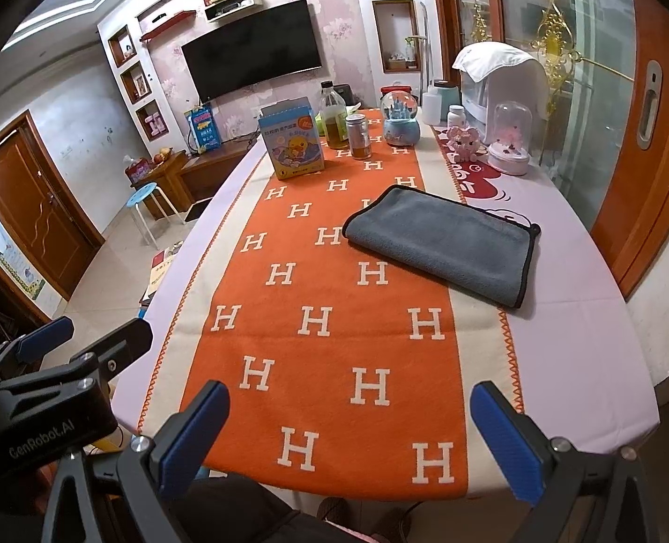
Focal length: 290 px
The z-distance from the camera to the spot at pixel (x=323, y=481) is 24.3 cm.
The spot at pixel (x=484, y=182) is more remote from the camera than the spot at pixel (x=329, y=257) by 7.6 cm.
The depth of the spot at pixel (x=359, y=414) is 29.0 cm.
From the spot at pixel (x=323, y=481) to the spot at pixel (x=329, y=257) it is 33.2 cm.
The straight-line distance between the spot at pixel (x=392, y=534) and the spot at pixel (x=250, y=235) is 94.2 cm.
